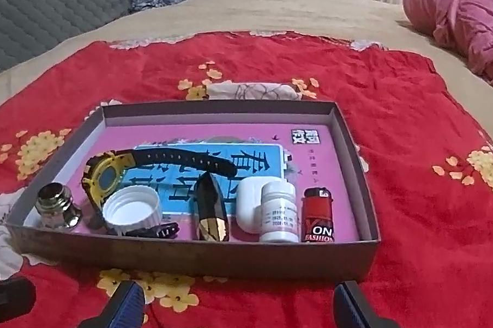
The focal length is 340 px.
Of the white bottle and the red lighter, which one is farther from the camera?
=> Comparing the red lighter with the white bottle, the object at greater depth is the red lighter.
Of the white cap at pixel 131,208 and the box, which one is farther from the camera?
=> Comparing the box with the white cap at pixel 131,208, the object at greater depth is the box.
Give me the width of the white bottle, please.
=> From the image, the width of the white bottle is estimated at 2.5 centimetres.
